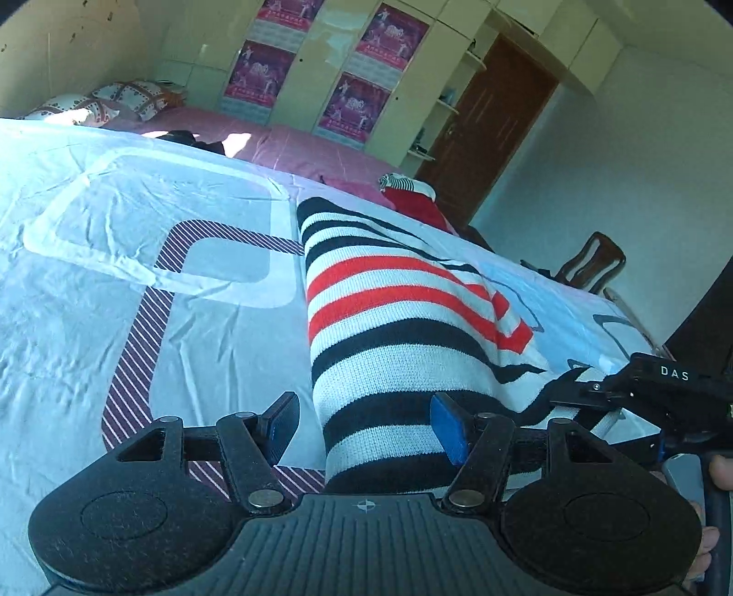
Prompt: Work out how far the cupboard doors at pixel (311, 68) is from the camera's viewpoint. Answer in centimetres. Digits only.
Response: 195

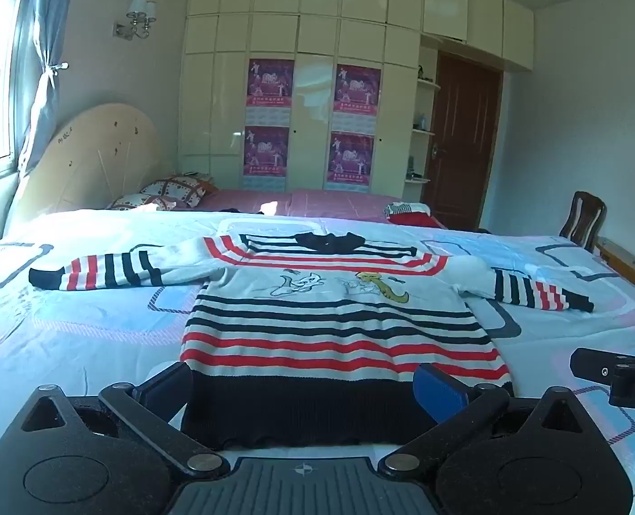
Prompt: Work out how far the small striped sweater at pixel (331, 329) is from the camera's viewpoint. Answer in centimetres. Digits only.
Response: 45

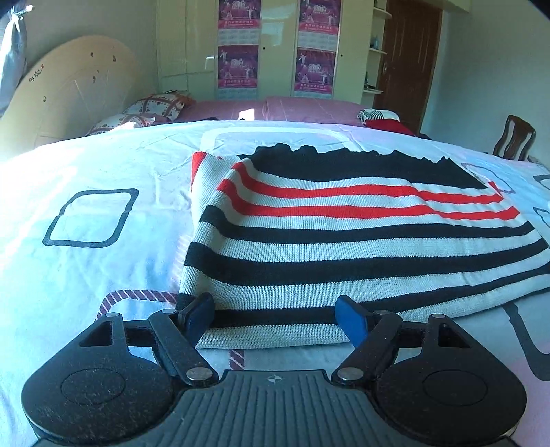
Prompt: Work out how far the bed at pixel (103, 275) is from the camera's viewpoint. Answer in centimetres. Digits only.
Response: 17

